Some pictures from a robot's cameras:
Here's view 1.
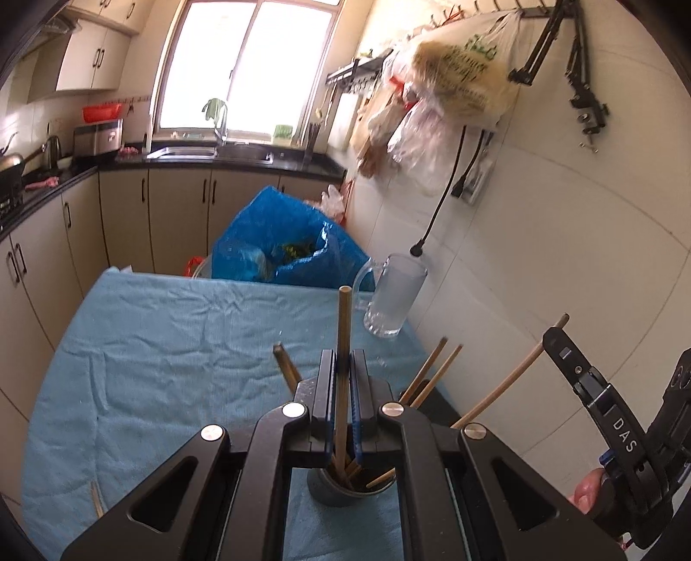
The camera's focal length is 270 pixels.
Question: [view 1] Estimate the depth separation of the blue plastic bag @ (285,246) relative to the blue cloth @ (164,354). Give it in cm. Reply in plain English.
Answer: The distance from the camera to the blue plastic bag @ (285,246) minus the distance to the blue cloth @ (164,354) comes out to 48.3 centimetres.

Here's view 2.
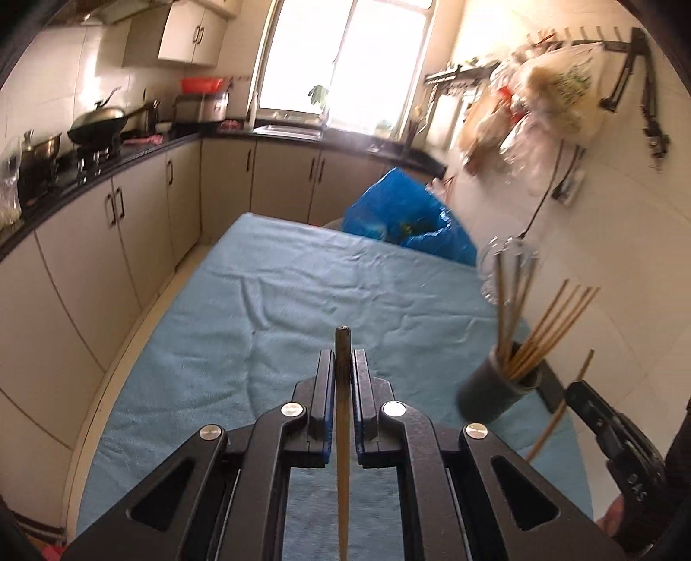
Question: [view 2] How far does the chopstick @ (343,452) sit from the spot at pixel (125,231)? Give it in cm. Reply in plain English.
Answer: Between the spot at pixel (125,231) and the chopstick @ (343,452), the distance is 117.0 centimetres.

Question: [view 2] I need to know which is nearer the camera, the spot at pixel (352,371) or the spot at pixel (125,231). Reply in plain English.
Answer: Between the spot at pixel (352,371) and the spot at pixel (125,231), the lens is nearest to the spot at pixel (352,371).

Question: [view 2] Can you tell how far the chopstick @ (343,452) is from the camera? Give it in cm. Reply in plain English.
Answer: Relative to the camera, the chopstick @ (343,452) sits at a depth of 12.1 centimetres.

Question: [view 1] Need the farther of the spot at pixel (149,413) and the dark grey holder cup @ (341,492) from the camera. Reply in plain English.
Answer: As for the spot at pixel (149,413) and the dark grey holder cup @ (341,492), the farther away is the spot at pixel (149,413).

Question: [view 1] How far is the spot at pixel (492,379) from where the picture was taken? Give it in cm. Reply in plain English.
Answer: The estimated depth of the spot at pixel (492,379) from the camera is 46.8 centimetres.

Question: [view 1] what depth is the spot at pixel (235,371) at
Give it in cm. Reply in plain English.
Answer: The z-distance from the camera to the spot at pixel (235,371) is 36.3 centimetres.

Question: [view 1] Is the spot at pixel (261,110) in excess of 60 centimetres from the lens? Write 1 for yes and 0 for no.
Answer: 1

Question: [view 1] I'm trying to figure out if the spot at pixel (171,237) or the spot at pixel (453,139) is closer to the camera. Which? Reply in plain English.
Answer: Weighing the spot at pixel (171,237) against the spot at pixel (453,139) for camera distance, the nearer is the spot at pixel (453,139).

